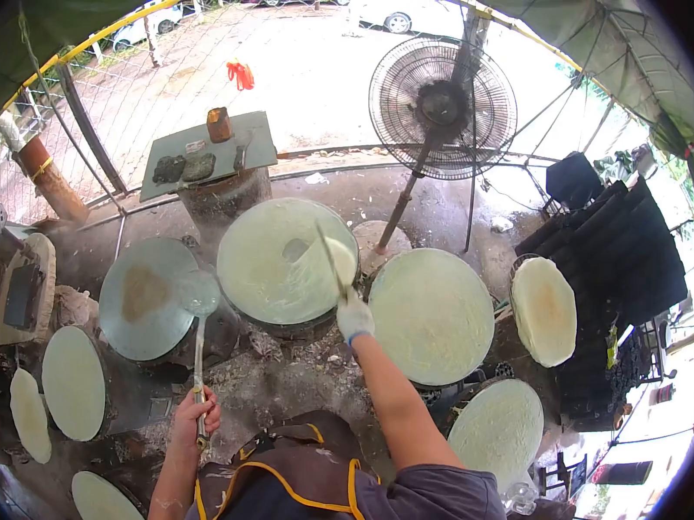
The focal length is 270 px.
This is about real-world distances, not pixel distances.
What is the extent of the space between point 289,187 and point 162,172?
119.3 centimetres

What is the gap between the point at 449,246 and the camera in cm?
184.6

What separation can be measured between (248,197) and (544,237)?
1831mm

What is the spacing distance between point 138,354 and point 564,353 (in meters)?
1.37

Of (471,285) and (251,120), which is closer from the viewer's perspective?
(471,285)

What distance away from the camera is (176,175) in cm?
69.4

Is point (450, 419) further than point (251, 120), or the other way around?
point (251, 120)

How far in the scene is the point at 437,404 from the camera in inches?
28.42

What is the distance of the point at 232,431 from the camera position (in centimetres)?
112.1

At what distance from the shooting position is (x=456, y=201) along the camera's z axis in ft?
6.77

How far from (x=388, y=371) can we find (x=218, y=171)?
0.73 m

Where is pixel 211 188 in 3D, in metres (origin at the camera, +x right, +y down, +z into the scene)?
(-0.420, -0.227, 0.738)

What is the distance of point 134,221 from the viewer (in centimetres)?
152.7

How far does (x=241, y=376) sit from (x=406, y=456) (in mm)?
1232

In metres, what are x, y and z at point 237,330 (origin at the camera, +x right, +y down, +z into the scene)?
(-0.471, 0.304, 1.054)

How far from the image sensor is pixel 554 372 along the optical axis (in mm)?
1332

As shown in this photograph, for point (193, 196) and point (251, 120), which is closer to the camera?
point (193, 196)

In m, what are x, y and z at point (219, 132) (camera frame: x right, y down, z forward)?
(-0.420, -0.430, 0.741)

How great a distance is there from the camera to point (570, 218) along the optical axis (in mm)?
1368

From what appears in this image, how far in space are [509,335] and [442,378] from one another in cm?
45.4

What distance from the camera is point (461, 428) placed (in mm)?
568
